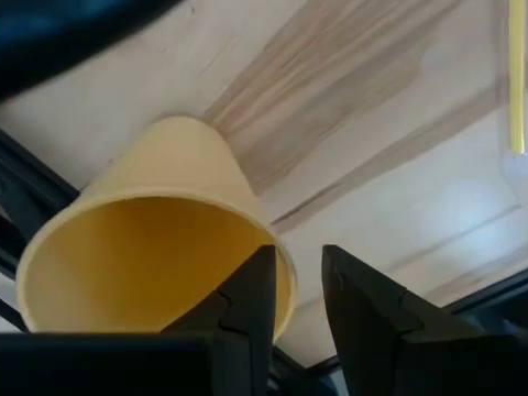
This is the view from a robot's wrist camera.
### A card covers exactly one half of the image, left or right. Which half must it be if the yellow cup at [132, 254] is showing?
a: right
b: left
a

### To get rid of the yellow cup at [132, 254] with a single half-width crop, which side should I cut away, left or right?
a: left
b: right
a

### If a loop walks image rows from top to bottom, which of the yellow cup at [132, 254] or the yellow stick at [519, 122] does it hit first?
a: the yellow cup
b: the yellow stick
b

